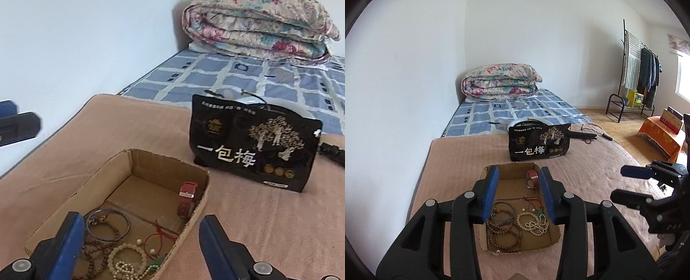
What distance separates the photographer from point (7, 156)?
1.655 feet

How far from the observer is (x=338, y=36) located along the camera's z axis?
90.7 centimetres

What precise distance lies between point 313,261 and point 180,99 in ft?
1.890

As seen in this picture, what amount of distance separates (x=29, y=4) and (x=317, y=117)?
82.2 centimetres

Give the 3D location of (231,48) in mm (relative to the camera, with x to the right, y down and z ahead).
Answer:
(285, -430, 1134)

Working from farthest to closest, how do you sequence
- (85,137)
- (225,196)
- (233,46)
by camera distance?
(233,46) > (85,137) > (225,196)

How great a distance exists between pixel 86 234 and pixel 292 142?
1.205ft

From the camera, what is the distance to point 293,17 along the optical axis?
920 mm

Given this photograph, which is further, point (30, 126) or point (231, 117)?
point (231, 117)

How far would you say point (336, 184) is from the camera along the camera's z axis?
1.438 feet

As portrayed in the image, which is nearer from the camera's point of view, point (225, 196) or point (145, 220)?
point (145, 220)

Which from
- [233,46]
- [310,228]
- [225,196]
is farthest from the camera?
[233,46]

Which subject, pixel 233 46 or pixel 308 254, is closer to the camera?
pixel 308 254

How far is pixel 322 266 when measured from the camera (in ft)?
0.985

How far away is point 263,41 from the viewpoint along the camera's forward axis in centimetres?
106.6

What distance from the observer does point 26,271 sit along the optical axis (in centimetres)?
6.5

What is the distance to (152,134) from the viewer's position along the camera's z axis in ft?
1.973

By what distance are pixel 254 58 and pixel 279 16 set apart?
244 millimetres

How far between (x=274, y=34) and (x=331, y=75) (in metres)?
0.324

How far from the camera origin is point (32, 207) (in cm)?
41.4

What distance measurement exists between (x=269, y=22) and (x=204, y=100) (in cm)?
82.3

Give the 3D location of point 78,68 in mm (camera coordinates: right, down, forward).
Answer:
(-259, -204, 669)

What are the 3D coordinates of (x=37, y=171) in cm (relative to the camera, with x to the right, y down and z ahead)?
(-29.2, 6.7, 49.7)
